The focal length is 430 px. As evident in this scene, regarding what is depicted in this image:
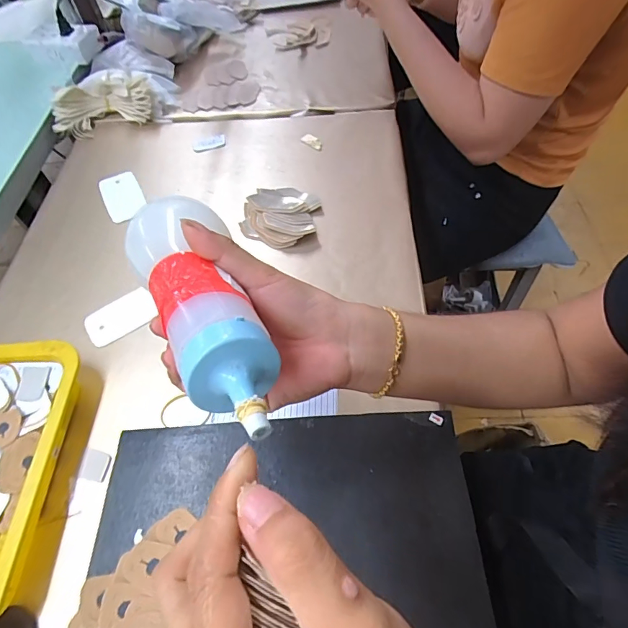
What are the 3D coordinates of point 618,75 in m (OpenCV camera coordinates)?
(0.385, -0.301, 0.541)

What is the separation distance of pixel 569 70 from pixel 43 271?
0.675 m

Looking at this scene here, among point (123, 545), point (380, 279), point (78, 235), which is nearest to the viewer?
point (123, 545)

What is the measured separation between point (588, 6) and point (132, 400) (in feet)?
2.017

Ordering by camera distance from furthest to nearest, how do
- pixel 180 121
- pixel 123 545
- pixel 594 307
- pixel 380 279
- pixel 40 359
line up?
pixel 180 121 → pixel 380 279 → pixel 40 359 → pixel 123 545 → pixel 594 307

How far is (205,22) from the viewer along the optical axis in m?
0.811

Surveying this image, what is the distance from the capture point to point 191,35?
793mm

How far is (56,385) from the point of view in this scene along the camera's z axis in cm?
43.3

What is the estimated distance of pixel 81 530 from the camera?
0.369m

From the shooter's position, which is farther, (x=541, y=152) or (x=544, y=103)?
(x=541, y=152)

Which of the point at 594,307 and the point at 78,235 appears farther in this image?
the point at 78,235

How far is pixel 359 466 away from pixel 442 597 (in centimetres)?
10.9

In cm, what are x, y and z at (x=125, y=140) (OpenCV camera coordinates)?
(-30.4, -28.0, 69.0)

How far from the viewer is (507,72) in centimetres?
48.4

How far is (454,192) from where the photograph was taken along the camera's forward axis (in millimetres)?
677

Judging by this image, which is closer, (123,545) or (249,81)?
(123,545)

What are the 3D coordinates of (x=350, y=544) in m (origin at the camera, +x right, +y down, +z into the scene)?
(0.029, 0.181, 0.336)

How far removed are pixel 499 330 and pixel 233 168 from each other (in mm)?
461

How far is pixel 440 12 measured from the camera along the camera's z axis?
2.443 ft

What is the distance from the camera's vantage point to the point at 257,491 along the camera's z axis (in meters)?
0.149

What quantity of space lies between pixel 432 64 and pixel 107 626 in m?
0.635

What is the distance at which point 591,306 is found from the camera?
30.2cm

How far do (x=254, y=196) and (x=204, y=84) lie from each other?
1.095 feet
